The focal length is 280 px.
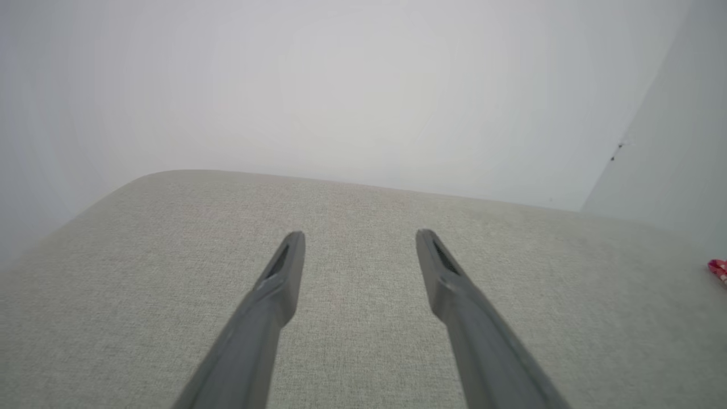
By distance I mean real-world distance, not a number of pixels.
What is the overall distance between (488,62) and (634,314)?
0.502m

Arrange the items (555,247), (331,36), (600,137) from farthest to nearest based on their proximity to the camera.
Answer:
(600,137), (331,36), (555,247)

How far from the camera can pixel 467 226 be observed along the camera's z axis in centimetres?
40.2

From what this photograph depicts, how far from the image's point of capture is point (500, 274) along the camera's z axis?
31.6 centimetres

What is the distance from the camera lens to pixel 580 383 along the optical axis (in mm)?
222

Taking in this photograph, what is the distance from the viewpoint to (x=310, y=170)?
65.9 cm

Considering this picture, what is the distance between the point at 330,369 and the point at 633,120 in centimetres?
88.0

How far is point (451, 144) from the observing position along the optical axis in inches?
25.89

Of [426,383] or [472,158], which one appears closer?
[426,383]

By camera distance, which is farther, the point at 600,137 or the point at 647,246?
the point at 600,137

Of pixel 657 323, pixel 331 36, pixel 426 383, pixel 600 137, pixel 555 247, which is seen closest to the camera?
pixel 426 383

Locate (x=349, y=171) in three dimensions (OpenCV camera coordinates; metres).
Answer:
(-0.030, -0.056, 0.669)

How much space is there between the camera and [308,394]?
0.633 feet

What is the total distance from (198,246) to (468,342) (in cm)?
31.5

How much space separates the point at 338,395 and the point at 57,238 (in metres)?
0.353

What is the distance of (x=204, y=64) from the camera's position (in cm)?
54.3

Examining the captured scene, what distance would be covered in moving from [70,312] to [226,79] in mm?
475

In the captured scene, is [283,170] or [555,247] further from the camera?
[283,170]

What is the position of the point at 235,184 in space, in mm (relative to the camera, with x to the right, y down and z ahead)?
(-201, -17, 446)

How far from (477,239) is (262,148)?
1.587ft

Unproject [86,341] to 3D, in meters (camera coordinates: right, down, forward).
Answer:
(-0.209, 0.111, 0.201)

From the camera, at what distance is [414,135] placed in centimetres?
64.1

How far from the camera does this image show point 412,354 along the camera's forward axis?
0.225 meters
